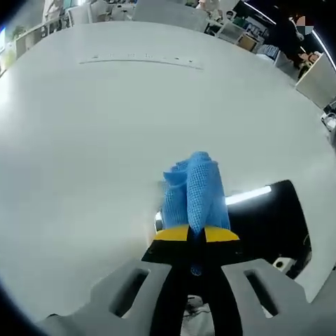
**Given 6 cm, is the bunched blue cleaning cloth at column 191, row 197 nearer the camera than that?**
no

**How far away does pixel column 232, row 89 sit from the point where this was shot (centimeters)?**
28.8

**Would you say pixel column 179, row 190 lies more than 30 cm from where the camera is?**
no

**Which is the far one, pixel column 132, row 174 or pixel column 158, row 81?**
pixel column 158, row 81

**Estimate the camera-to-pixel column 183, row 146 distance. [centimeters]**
17.7

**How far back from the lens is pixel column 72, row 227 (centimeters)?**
11.2

